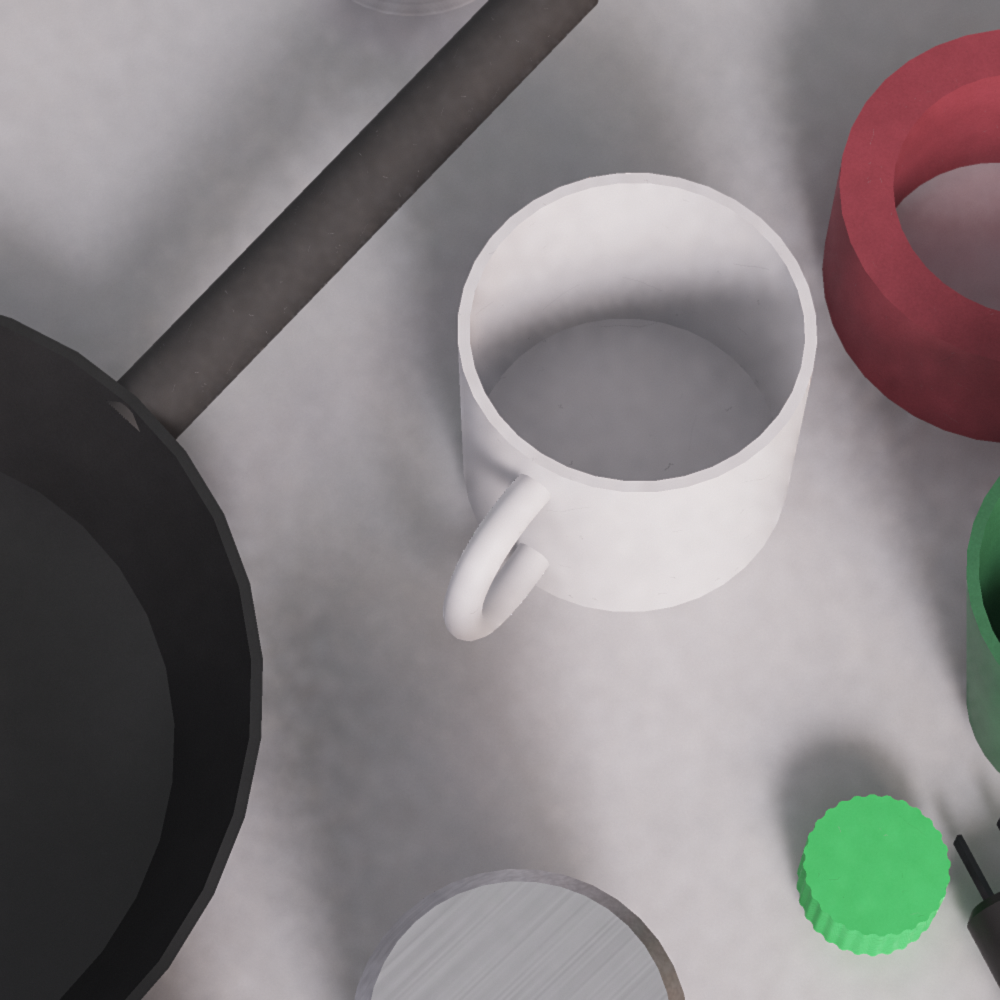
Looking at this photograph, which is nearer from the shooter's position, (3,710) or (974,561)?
(974,561)

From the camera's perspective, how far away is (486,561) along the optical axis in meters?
0.704

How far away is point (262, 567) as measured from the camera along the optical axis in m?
0.775

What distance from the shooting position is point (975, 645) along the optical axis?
69.0cm

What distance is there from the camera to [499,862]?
2.432ft

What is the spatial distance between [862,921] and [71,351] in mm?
254

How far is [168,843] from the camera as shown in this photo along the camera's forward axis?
0.733 metres

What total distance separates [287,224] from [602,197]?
0.085 m

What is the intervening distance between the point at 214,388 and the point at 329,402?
0.050 metres

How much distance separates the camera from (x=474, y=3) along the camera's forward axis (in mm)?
849

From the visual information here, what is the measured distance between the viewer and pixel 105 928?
73.1 centimetres

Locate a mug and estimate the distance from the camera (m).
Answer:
(626, 388), 0.792 m

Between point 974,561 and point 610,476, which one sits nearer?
point 974,561

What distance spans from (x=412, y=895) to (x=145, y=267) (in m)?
0.202

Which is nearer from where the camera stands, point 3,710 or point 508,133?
point 3,710

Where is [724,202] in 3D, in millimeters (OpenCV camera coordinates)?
(58, -77, 730)

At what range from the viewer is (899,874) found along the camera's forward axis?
28.32 inches

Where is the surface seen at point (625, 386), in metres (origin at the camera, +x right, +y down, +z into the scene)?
(0.035, -0.032, 0.793)
